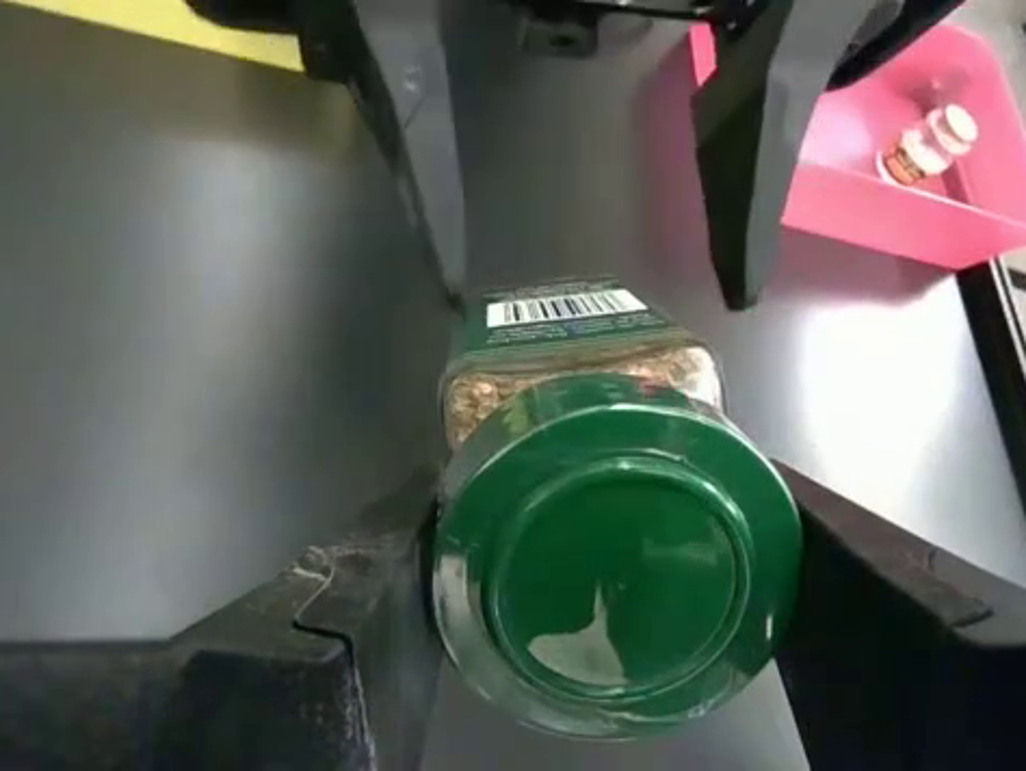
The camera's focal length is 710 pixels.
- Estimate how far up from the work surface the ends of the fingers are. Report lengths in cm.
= 20.7
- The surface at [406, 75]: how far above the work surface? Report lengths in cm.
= 19.4
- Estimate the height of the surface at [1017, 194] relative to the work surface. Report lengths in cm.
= 5.3
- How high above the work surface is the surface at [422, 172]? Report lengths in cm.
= 18.6
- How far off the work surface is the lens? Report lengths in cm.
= 30.2
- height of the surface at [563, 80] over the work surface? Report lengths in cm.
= 0.0
